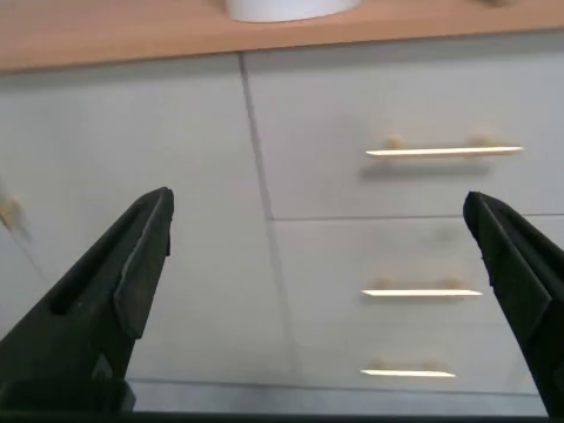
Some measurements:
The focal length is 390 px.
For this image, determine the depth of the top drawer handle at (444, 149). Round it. It's about 42 centimetres away.
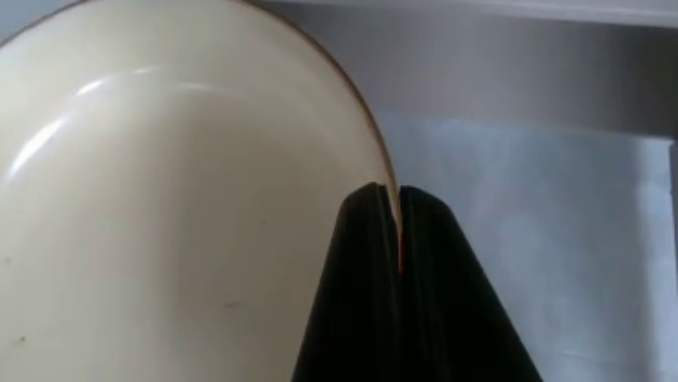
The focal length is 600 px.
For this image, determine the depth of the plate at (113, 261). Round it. It's about 18 centimetres away.
